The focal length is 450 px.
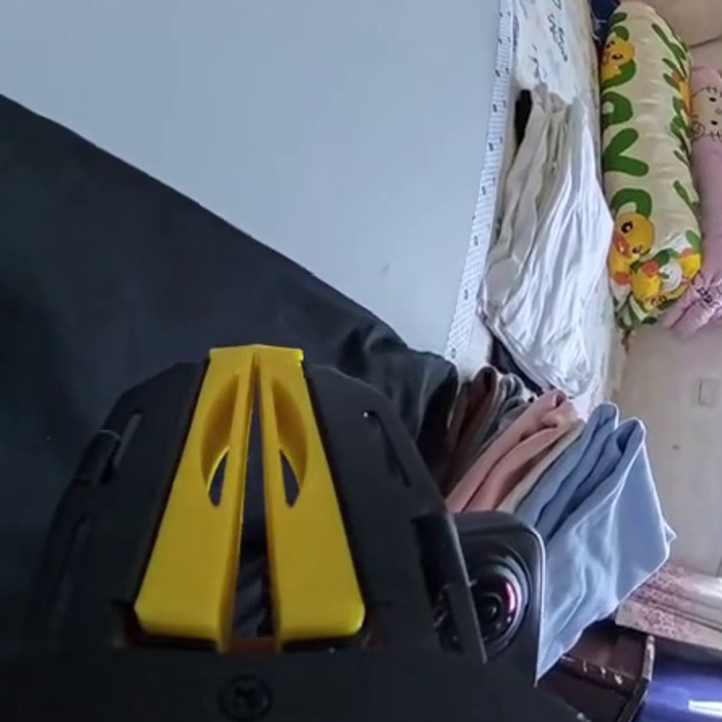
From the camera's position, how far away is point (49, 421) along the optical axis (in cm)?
15.0

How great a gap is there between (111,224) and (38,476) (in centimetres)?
10.9

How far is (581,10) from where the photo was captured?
1001 mm

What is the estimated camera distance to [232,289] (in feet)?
0.706

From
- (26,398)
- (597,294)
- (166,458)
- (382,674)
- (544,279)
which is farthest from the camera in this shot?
(597,294)

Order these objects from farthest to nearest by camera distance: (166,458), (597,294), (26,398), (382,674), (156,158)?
1. (597,294)
2. (156,158)
3. (26,398)
4. (166,458)
5. (382,674)

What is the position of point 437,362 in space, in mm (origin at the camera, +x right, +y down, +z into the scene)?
(60, 1, 359)

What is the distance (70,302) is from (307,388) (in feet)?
0.370

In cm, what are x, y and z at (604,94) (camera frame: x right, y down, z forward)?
(70.3, -69.9, 105.0)

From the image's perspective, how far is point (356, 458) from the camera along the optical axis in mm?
88

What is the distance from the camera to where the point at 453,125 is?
0.398m

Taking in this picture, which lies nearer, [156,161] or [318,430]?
[318,430]

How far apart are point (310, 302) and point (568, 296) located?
42.2 centimetres

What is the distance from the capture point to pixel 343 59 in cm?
27.4

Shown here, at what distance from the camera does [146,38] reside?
0.167 metres

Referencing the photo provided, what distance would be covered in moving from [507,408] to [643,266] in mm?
907

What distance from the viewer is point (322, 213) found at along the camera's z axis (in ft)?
0.881

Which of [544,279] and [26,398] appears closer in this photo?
[26,398]

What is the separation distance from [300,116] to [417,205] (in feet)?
0.439

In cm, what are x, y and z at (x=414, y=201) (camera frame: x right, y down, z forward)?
(4.6, -12.4, 35.1)

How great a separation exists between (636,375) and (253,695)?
1.711 metres

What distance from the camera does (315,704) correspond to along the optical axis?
0.047 m

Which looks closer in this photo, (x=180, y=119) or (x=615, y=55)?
(x=180, y=119)
